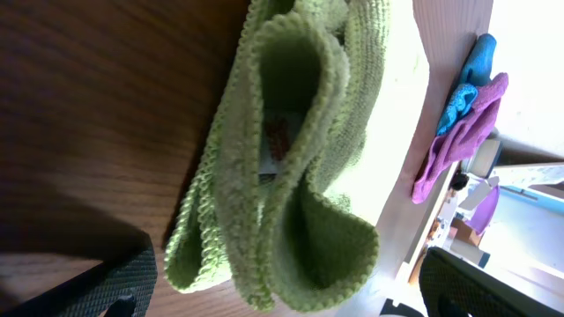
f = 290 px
Question: Should the gripper go up or down in the onboard camera view so it's aimed squarely at the green cloth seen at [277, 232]? Format: JSON
Answer: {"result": "up"}

